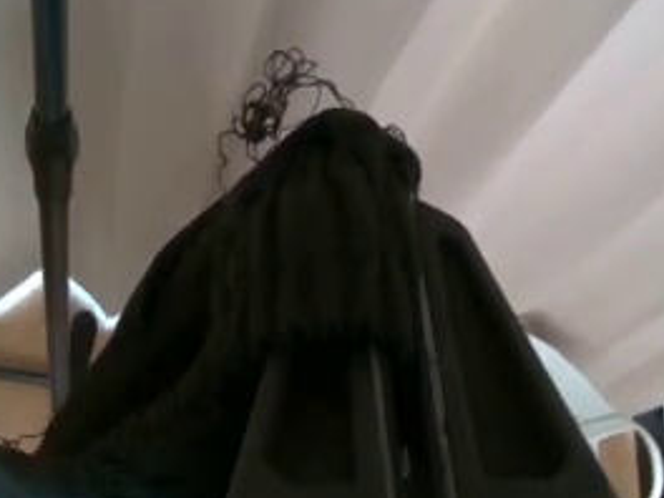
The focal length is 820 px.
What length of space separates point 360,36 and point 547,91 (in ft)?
0.59

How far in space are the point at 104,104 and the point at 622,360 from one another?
91.7 cm

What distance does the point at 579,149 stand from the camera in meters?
0.84

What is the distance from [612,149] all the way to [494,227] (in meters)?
0.18

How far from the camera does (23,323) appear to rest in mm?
1284

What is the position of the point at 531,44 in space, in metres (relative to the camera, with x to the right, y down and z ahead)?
(0.174, -0.179, 0.714)

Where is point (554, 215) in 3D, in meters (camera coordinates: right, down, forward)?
(0.260, -0.039, 0.955)

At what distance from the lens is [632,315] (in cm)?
118.1

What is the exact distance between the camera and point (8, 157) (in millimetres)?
950

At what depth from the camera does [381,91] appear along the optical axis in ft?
2.46

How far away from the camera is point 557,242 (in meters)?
1.01

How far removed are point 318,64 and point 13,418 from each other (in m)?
0.77

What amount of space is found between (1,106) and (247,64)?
0.27 metres

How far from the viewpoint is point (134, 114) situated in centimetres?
86.1

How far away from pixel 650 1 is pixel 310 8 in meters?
0.28

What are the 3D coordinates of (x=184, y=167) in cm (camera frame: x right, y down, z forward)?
(-18.0, -9.9, 99.3)

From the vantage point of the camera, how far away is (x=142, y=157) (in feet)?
3.06

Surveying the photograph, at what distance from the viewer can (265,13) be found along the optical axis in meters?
0.78
